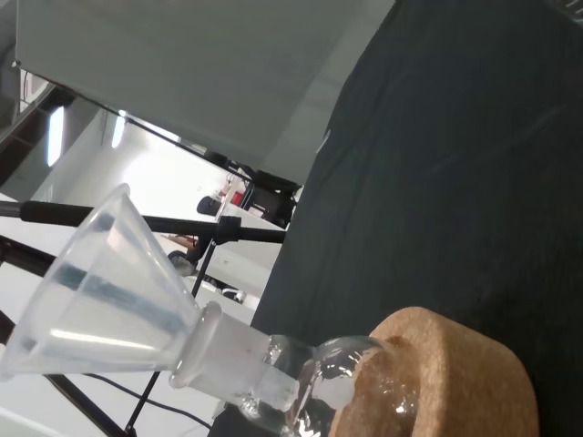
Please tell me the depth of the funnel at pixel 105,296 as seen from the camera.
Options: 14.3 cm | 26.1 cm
14.3 cm
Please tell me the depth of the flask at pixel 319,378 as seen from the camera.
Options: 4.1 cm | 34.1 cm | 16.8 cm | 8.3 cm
16.8 cm
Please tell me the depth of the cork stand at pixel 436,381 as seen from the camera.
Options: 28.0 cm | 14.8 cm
14.8 cm
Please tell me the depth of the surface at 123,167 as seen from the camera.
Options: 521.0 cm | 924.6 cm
521.0 cm
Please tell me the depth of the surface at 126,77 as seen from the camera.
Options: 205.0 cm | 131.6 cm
131.6 cm
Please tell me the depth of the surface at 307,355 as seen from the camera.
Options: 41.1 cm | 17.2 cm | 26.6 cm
17.2 cm
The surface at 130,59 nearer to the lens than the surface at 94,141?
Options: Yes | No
Yes
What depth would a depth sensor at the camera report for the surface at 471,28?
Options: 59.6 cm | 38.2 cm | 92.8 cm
38.2 cm
